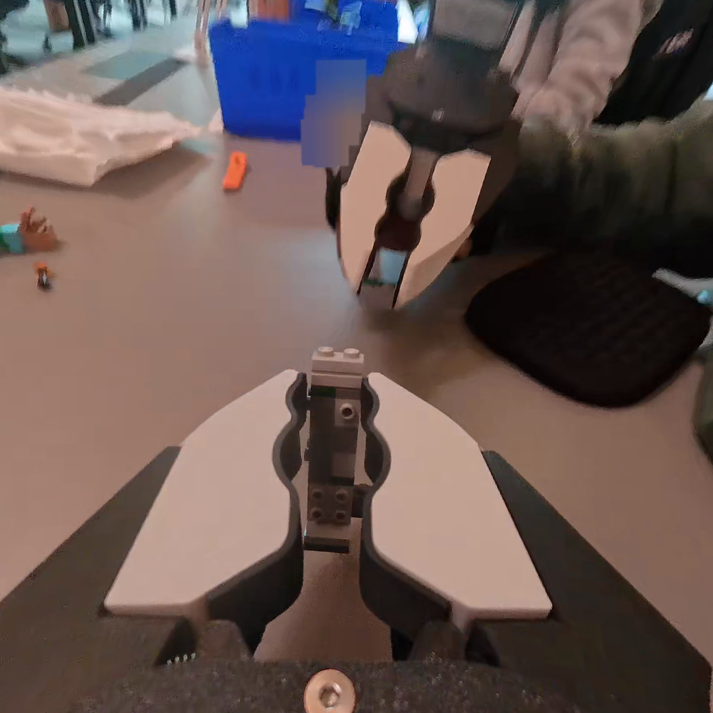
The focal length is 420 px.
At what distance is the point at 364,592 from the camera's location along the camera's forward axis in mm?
71

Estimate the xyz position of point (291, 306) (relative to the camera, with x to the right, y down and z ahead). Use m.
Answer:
(-0.046, -0.032, 0.296)

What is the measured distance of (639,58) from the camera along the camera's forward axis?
91.9 centimetres

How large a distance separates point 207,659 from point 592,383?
0.26 m

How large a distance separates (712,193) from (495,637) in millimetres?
443

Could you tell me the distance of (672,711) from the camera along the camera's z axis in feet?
0.16

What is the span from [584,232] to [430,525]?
1.318 feet

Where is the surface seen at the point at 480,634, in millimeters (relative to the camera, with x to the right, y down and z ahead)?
(18, 41, 58)

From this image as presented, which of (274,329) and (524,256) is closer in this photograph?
(274,329)

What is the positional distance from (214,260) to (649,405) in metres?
0.31

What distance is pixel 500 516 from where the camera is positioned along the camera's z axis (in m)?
0.08

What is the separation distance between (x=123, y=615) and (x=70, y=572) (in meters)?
0.01

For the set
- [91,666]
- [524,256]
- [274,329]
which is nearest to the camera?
[91,666]

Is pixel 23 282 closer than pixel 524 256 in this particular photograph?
Yes

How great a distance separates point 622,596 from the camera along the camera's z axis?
0.206 feet

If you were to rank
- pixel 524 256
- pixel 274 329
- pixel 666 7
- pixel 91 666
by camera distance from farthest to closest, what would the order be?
pixel 666 7
pixel 524 256
pixel 274 329
pixel 91 666

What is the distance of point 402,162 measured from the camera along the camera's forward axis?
0.781ft

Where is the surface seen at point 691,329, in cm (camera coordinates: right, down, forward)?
(22.7, -1.5, 30.4)

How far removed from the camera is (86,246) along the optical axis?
12.49 inches

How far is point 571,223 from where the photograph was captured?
39.4 centimetres

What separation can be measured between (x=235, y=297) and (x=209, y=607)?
257 mm

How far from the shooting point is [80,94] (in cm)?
63.9

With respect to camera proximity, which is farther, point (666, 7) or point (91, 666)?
point (666, 7)
